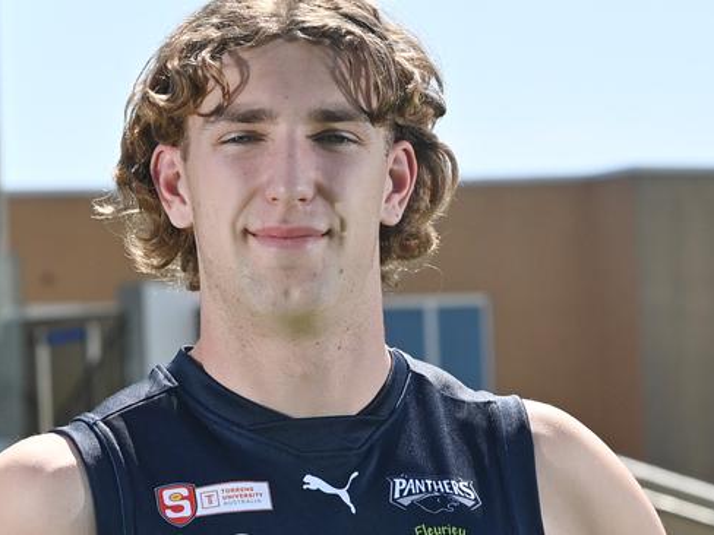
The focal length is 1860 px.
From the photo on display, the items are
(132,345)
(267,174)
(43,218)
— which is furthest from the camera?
(43,218)

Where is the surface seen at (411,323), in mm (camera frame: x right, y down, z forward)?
(660, 678, 22360)

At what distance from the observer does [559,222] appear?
2307cm

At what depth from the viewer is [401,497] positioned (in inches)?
93.4

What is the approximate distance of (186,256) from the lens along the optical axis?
2691 millimetres

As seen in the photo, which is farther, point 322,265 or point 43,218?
point 43,218

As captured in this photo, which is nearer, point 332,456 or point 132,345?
point 332,456

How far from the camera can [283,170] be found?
7.52ft

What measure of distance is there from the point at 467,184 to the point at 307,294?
2036cm

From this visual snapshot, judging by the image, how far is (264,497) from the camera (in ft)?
7.57

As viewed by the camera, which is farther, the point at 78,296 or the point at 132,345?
the point at 78,296

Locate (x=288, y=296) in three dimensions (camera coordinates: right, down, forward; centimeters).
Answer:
(-8, 4, 231)

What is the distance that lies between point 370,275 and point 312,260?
0.47ft

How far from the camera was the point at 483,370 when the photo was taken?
22.7 metres

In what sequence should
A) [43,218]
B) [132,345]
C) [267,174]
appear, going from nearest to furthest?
[267,174] → [132,345] → [43,218]

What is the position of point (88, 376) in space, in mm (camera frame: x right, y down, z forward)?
(-1959, 795, 13559)

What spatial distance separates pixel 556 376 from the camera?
23.3m

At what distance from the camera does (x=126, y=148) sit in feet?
8.68

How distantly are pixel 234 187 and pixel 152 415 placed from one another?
0.31m

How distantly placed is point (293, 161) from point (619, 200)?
68.0ft

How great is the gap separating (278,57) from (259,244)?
0.81 ft

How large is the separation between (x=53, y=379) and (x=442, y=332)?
285 inches

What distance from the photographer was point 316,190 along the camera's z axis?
2303mm
